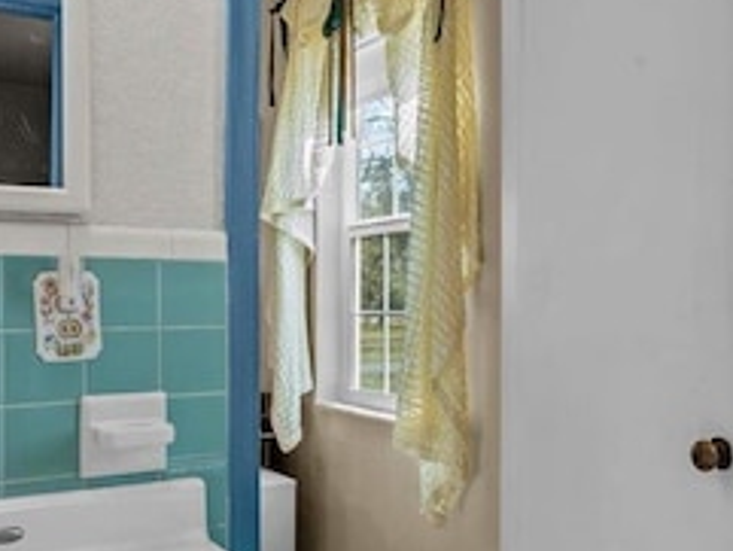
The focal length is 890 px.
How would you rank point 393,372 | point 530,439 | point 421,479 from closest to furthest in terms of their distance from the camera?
1. point 530,439
2. point 421,479
3. point 393,372

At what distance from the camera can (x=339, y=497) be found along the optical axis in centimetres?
305

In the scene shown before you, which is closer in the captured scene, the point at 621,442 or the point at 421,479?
the point at 621,442

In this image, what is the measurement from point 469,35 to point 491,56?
74mm

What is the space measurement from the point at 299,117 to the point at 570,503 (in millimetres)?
1764

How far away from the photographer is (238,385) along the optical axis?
1.54 meters

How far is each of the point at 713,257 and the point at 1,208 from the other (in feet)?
3.48

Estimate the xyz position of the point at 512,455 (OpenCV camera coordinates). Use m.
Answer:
(0.33, 0.39, 1.91)

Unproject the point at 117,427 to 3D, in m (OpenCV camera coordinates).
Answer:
(-0.36, 0.23, 1.42)

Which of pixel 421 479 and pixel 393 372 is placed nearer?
pixel 421 479

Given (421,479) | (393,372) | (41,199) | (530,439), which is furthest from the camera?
(393,372)

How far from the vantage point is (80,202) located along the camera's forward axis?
1.41 meters

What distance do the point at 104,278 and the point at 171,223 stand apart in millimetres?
136

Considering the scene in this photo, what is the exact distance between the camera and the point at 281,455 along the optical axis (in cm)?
352

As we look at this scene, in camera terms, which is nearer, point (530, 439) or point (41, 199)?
point (41, 199)

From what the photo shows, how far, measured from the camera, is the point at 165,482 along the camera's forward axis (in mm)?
1464

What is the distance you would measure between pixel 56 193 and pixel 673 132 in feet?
3.18

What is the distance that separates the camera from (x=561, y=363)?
1738mm

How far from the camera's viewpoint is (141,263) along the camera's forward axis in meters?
1.47

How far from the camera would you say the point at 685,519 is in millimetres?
1399

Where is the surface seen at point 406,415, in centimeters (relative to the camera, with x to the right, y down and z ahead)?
(11, 37, 235)

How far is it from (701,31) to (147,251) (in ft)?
3.12

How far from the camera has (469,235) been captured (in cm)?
226
